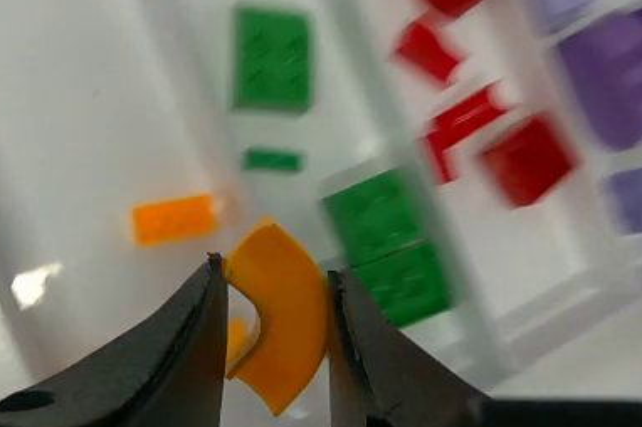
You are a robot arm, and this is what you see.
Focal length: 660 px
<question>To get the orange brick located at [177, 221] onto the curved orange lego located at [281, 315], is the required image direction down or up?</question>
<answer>Down</answer>
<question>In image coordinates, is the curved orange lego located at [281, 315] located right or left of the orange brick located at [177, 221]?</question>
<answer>Right</answer>
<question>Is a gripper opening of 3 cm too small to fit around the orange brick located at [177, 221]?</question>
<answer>No</answer>
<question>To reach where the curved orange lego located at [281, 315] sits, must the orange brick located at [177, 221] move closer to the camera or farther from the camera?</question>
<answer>Closer</answer>
